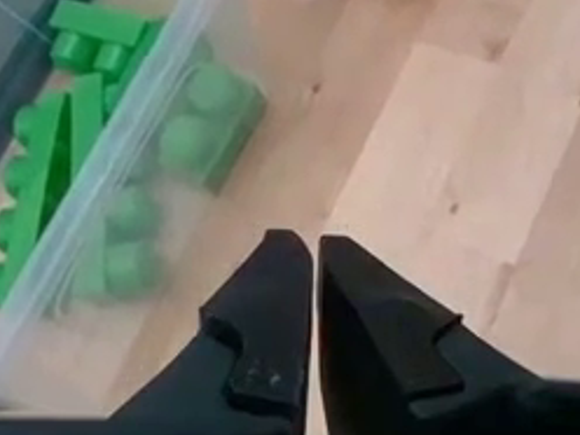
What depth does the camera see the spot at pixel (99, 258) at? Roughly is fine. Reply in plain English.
From where the picture was taken, the spot at pixel (99, 258) is about 14 inches away.
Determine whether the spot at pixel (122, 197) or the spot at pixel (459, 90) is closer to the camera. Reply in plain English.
Looking at the spot at pixel (122, 197) and the spot at pixel (459, 90), the camera sits closer to the spot at pixel (122, 197).
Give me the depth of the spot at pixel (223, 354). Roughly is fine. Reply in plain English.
The distance from the camera to the spot at pixel (223, 354) is 3 inches.
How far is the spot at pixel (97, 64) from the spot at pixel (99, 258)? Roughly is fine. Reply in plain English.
The spot at pixel (97, 64) and the spot at pixel (99, 258) sit about 6 inches from each other.
